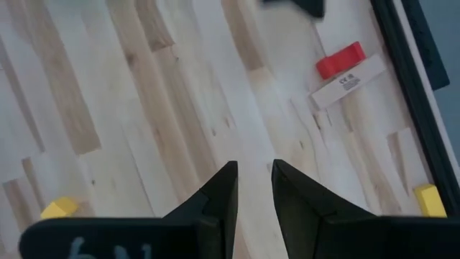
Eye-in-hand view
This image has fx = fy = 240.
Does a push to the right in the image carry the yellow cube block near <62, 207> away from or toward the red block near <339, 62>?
Toward.
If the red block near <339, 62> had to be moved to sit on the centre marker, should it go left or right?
Left.
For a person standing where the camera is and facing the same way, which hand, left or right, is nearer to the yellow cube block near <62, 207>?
Left.
